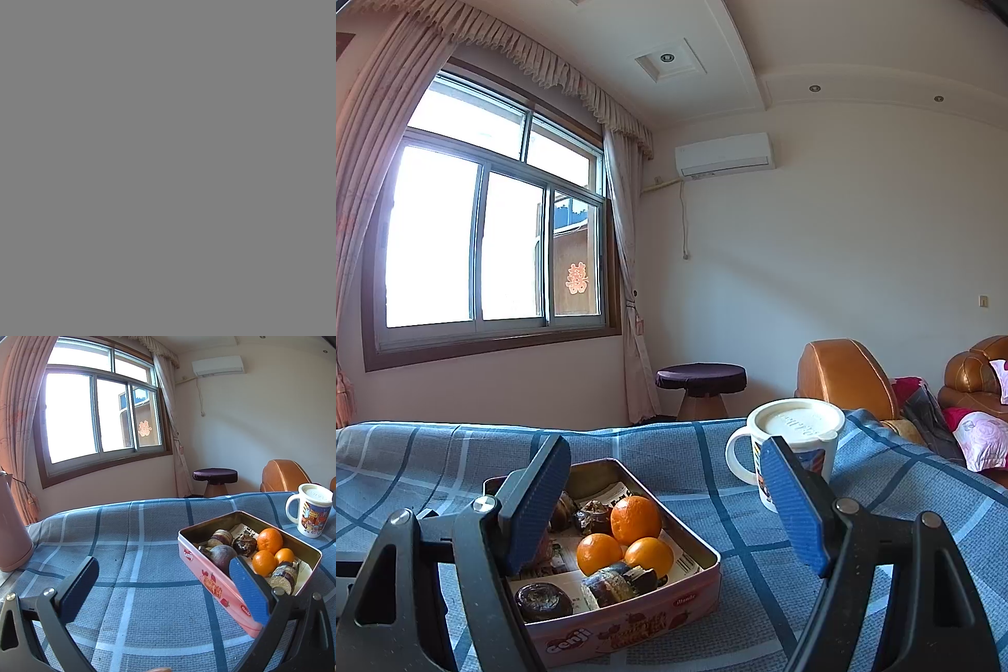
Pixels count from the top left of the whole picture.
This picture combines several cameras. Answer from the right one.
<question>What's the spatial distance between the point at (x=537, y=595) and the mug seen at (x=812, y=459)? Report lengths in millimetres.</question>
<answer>~245 millimetres.</answer>
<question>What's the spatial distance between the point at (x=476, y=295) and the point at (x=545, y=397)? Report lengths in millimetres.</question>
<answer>~706 millimetres.</answer>
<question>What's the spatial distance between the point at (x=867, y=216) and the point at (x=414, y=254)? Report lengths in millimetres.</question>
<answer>~2863 millimetres.</answer>
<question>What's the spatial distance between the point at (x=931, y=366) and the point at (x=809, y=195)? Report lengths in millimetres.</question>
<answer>~1643 millimetres.</answer>
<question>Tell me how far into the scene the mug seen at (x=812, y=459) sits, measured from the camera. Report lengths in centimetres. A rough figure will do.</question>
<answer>~25 centimetres.</answer>
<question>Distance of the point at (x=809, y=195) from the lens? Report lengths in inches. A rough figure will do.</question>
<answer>~84 inches.</answer>
